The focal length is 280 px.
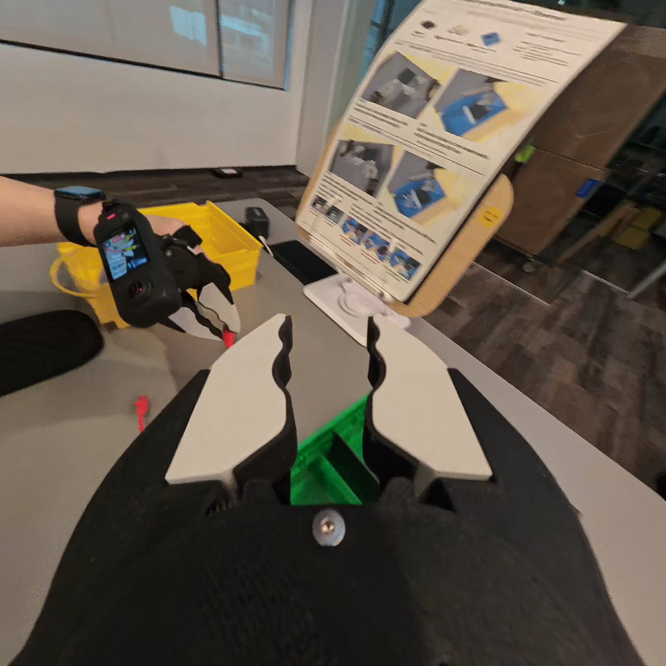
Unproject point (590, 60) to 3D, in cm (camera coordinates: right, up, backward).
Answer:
(31.0, 32.7, -33.5)

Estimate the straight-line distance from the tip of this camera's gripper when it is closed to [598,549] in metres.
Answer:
0.546

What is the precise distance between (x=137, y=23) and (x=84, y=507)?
3.155 m

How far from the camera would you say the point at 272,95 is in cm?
286.1

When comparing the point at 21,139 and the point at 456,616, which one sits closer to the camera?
the point at 456,616

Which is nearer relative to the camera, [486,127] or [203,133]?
[486,127]

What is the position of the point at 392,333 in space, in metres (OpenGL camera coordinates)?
(0.024, 0.000, -0.111)

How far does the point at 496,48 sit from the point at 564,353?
2154mm

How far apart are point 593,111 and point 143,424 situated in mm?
3210

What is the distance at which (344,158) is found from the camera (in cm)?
49.4

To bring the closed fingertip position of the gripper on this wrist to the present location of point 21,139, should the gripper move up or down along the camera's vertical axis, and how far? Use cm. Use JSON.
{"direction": "up", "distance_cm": 131.7}

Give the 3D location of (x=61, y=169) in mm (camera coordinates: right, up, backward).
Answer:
(-2067, 1248, -2128)

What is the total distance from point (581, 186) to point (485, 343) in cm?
159.8

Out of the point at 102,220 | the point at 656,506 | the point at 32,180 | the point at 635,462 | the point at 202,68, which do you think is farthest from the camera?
the point at 202,68

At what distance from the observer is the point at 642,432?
5.146ft

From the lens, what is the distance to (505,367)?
5.613 ft

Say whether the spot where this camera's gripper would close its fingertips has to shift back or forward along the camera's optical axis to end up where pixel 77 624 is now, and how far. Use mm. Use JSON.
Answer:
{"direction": "back", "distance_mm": 102}

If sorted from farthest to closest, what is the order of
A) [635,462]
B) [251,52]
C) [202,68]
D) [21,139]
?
[251,52] → [202,68] → [21,139] → [635,462]

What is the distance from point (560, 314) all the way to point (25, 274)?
3.059 m

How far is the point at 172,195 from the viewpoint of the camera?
2369 millimetres

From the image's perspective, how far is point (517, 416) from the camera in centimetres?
53.0

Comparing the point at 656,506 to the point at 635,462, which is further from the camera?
the point at 635,462

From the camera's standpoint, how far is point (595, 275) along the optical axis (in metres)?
3.118

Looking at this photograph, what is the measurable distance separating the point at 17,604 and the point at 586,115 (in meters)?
3.357

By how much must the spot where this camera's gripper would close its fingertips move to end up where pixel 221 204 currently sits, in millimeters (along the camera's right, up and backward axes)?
(-344, 392, -722)

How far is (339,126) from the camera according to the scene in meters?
0.494

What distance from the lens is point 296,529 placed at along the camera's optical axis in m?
0.050
